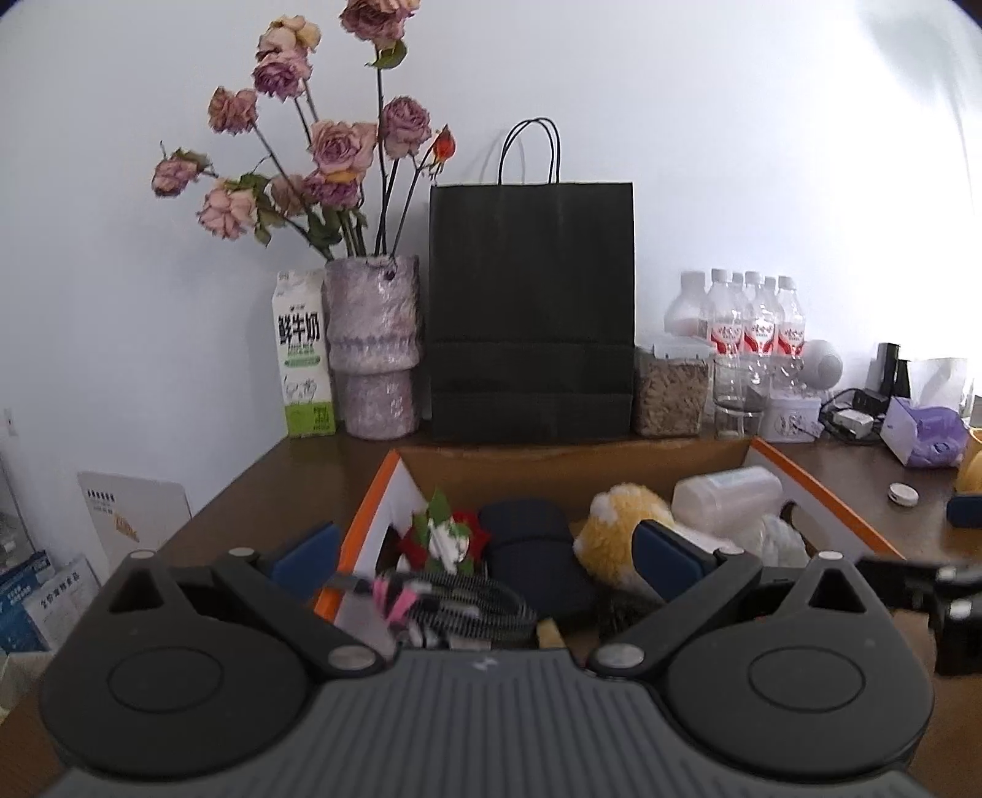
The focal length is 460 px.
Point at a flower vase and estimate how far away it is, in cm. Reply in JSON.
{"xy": [369, 294], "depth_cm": 54.4}
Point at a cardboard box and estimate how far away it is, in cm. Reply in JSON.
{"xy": [571, 475], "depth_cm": 38.7}
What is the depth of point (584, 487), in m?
0.390
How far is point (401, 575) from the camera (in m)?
0.259
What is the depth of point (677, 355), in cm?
54.5
